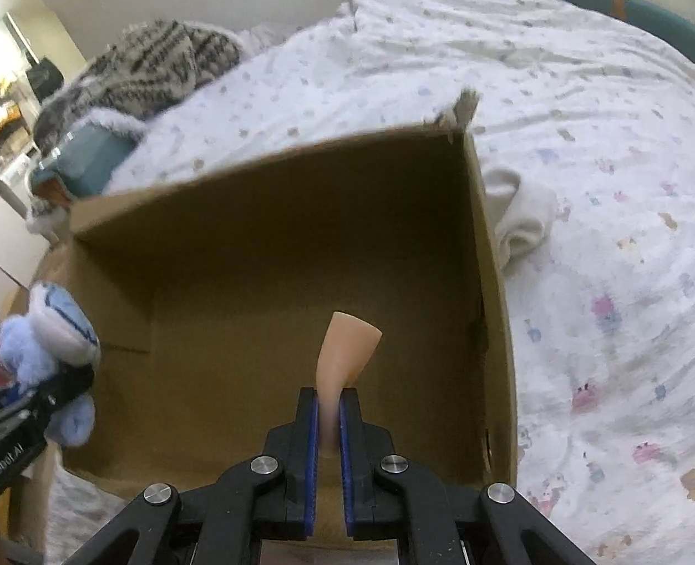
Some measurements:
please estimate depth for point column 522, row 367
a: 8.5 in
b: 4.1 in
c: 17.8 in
a
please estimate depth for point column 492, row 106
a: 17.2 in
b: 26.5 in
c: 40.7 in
a
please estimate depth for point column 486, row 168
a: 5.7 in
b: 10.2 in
b
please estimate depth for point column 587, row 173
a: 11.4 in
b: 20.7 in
a
